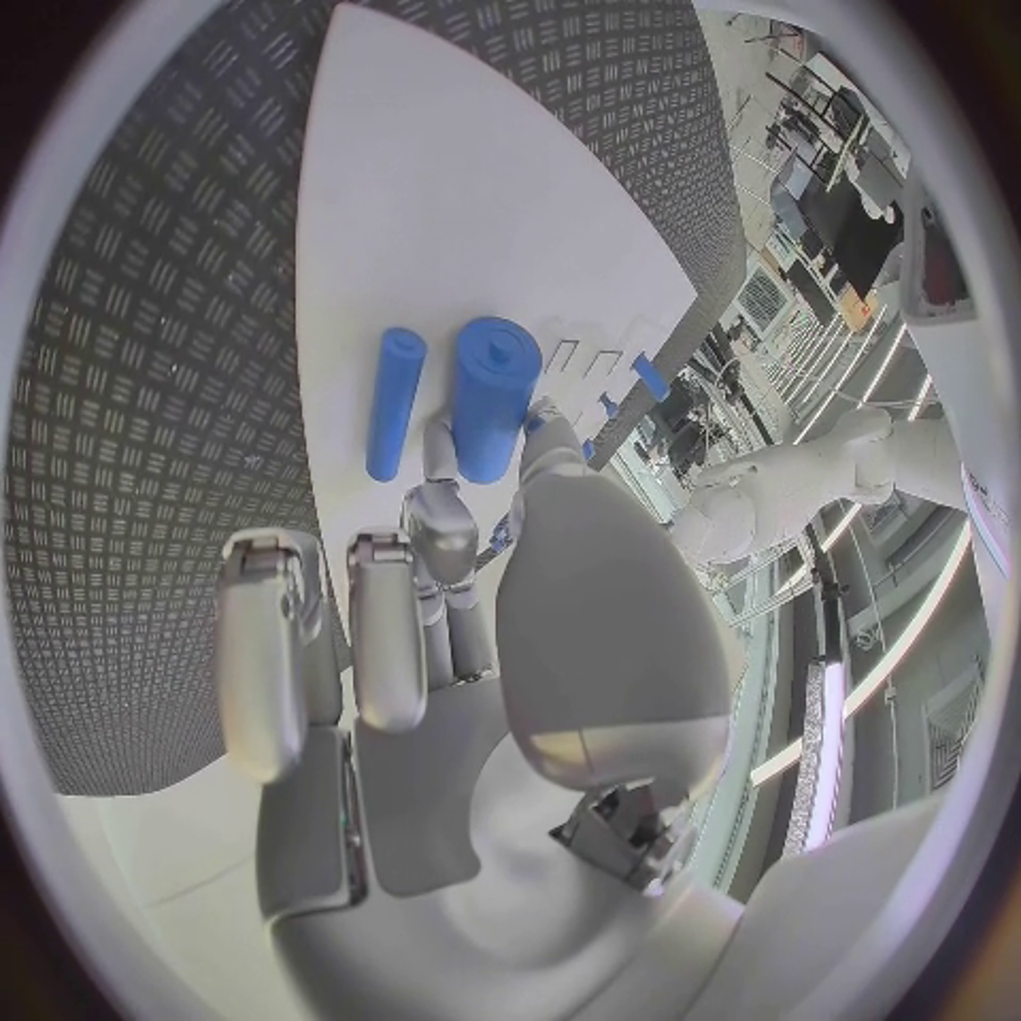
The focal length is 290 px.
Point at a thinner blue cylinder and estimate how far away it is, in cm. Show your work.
Pixel: (396, 403)
Edge pixels: (377, 478), (406, 330)
Size in pixels = sqrt((406 - 377)^2 + (478 - 330)^2) = 151 px
Actual size ≈ 4.6 cm
Distance = focal length * actual size / size in pixels = 290 * 4.6 / 151 = 8.8 cm
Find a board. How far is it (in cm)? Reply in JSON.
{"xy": [469, 192], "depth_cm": 6.4}
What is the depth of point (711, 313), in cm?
37.8
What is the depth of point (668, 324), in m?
0.25
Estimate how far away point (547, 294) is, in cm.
11.7
